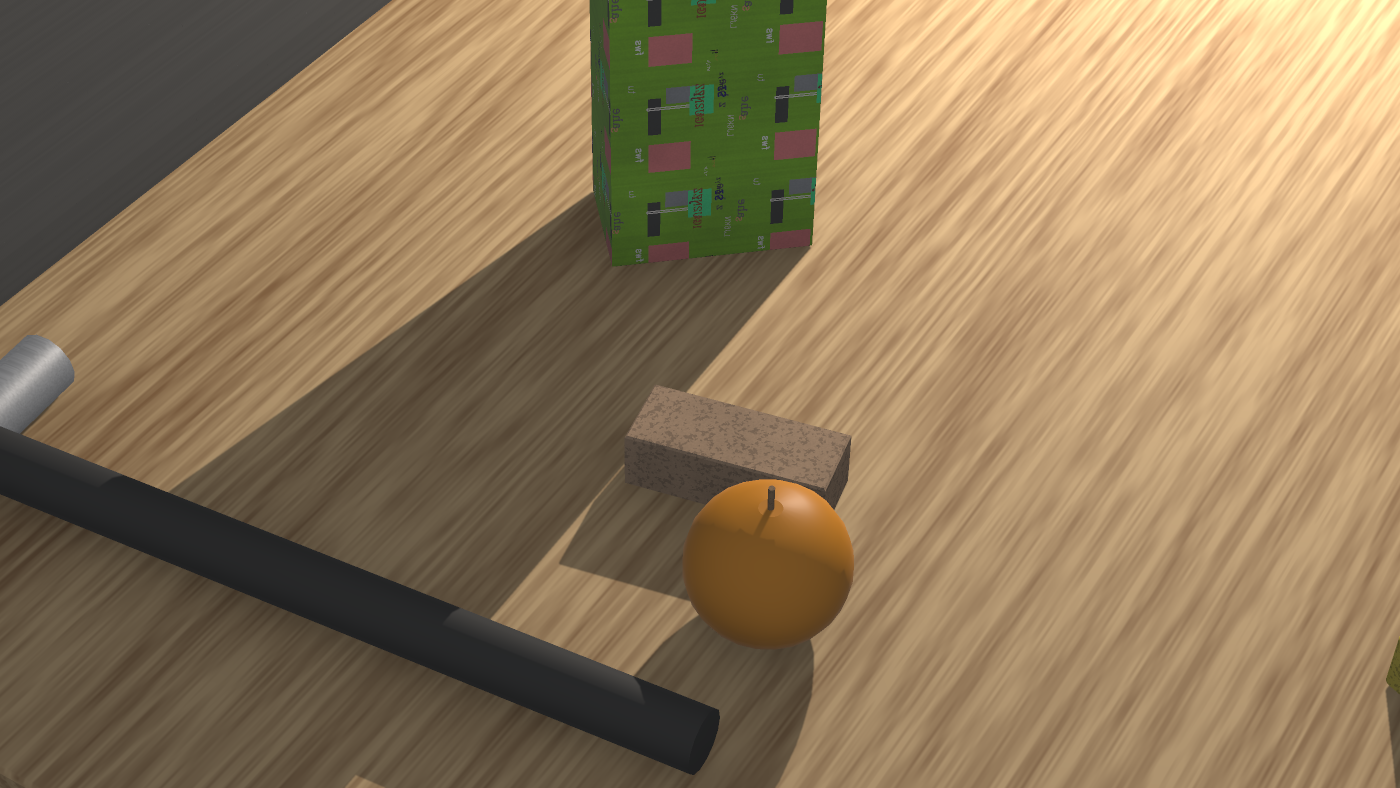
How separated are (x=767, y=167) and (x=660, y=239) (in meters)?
0.057

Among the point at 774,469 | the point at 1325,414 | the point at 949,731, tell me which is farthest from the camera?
the point at 1325,414

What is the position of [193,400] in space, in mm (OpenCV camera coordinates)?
(-207, 3, 988)

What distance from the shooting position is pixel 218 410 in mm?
984

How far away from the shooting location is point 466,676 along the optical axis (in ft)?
2.834

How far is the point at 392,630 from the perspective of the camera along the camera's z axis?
2.857 feet

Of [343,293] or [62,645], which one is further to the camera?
[343,293]

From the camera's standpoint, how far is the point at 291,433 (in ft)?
3.197

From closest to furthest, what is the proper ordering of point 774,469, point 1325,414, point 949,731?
point 949,731 < point 774,469 < point 1325,414

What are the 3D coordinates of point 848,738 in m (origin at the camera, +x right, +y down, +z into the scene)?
(0.053, 0.123, 0.863)

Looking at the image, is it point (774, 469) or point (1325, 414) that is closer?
point (774, 469)

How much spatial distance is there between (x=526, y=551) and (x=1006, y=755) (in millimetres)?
201

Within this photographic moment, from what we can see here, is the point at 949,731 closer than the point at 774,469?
Yes

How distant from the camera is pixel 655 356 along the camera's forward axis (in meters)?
1.012

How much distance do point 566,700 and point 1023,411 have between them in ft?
0.822

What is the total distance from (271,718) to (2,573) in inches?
5.15

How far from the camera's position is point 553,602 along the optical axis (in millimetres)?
909

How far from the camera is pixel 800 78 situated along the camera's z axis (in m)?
1.004

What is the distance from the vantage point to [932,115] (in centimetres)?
114.1

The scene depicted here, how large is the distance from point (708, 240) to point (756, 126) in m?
0.062

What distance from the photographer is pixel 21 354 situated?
0.967 meters

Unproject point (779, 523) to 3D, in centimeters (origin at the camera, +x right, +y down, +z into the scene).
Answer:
(2.8, 4.6, 86.1)

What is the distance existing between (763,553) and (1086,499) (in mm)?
164
